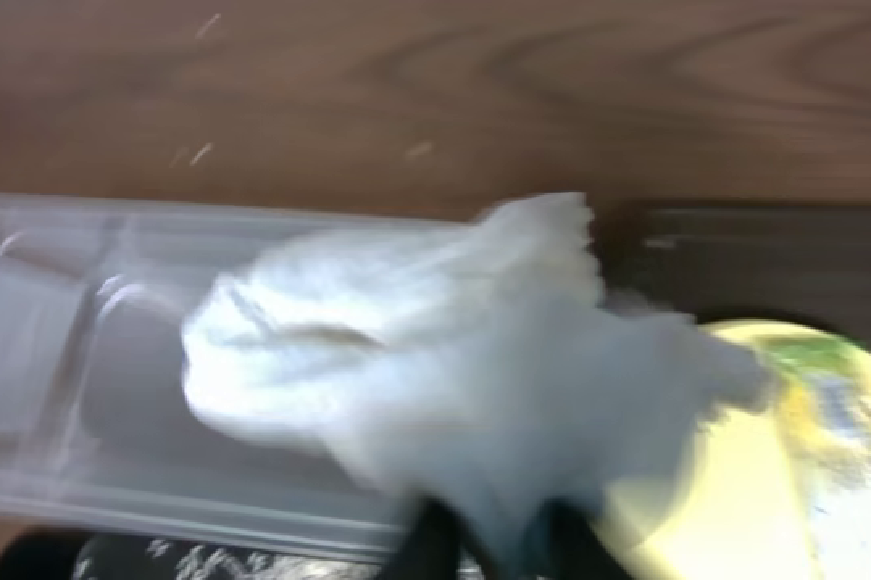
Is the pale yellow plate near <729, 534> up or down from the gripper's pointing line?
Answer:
down
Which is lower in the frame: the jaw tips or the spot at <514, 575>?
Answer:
the spot at <514, 575>
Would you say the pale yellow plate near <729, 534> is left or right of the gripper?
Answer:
right
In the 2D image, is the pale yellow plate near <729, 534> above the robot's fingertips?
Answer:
no
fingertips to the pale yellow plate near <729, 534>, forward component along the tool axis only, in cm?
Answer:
11.2cm
